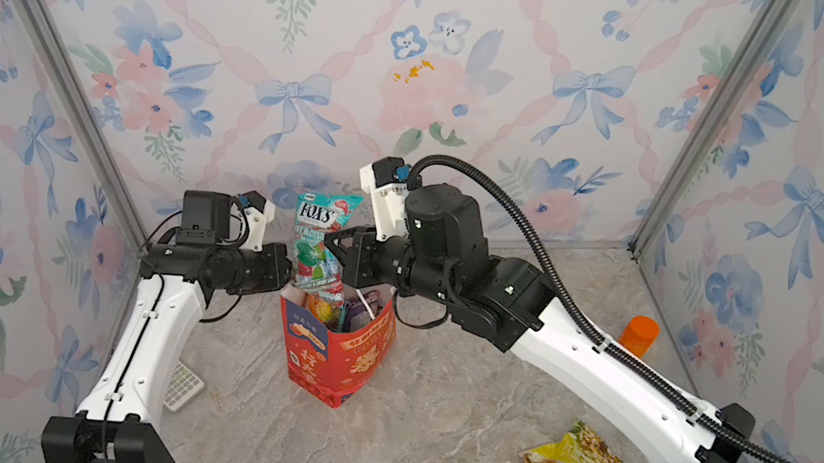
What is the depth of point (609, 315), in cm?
110.8
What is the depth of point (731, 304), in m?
0.968
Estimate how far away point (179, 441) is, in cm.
92.7
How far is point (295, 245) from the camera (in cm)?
73.3
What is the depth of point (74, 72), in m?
0.935
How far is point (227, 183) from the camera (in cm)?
113.0
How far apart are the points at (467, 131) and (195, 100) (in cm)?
53.5
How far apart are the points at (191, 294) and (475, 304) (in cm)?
30.2
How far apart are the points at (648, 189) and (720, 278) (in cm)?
25.7
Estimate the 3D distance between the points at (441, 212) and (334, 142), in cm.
64.5
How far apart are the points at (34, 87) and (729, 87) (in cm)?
122.0
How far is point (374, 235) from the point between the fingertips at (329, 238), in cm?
10.3
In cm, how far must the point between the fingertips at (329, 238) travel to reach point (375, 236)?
10.5
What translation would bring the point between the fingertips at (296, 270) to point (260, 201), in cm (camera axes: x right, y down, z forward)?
-4.5, -9.8, -6.9
